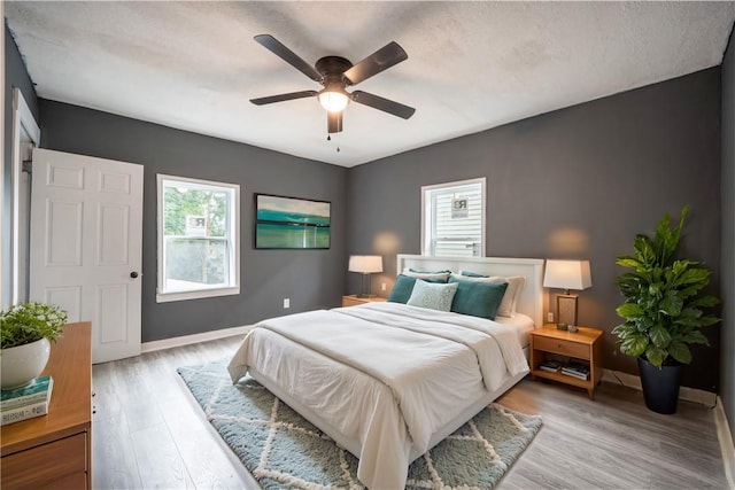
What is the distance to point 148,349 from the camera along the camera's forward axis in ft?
12.2

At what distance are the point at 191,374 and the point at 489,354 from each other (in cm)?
268

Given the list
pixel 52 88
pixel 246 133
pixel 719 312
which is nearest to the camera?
pixel 719 312

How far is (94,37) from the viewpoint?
222 centimetres

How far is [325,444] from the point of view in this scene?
6.66 feet

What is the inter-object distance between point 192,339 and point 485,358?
351 centimetres

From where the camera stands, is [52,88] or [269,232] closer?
[52,88]

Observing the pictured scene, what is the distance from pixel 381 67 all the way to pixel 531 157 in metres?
2.28

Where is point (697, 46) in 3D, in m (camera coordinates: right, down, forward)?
(2.31, -1.39, 2.25)

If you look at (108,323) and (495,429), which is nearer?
(495,429)

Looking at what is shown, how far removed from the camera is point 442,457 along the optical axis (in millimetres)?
1923

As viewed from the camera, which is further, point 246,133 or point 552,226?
point 246,133

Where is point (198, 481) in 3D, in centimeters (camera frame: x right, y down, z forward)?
(-92, 129, 175)

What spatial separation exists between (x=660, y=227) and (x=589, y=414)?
60.6 inches

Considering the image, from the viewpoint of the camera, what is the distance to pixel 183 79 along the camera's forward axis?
2.78 m

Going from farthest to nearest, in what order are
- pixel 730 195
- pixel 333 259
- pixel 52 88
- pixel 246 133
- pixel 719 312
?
pixel 333 259
pixel 246 133
pixel 52 88
pixel 719 312
pixel 730 195

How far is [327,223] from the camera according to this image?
17.9ft

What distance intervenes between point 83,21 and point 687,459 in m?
4.62

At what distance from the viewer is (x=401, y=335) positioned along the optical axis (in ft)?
8.12

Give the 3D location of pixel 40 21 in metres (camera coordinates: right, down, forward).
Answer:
(-2.09, -1.43, 2.06)

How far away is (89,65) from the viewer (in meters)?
2.58

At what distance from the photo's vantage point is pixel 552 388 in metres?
2.87

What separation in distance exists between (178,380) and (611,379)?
3998 mm
